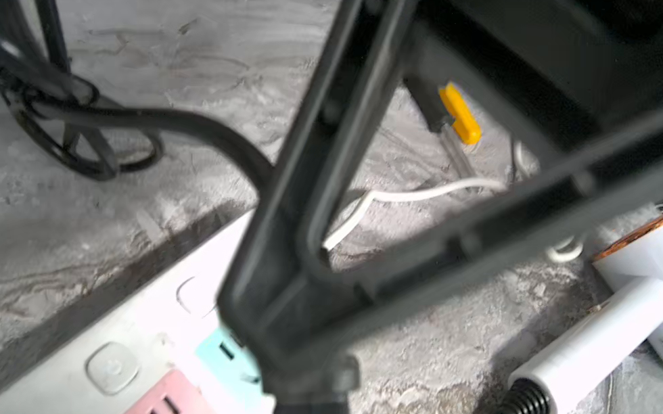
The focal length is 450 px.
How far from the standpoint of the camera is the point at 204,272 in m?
0.197

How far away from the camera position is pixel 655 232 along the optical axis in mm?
363

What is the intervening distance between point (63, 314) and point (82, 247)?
0.105 ft

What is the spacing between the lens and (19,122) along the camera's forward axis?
22.6 centimetres

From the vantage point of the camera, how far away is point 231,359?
0.600 ft

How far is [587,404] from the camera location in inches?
12.27

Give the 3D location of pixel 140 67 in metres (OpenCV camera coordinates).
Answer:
(-0.119, -0.080, 0.284)

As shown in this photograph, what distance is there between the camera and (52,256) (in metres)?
0.200

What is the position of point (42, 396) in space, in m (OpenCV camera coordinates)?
(-0.097, 0.060, 0.146)

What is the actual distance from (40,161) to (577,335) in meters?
0.330

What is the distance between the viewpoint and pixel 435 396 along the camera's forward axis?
25.6cm

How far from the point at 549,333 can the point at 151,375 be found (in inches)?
11.11

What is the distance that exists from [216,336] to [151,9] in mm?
231

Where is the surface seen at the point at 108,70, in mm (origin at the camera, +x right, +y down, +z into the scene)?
(-132, -75, 270)

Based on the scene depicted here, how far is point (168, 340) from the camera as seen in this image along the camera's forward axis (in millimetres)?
175

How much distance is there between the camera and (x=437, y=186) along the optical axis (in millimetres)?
361
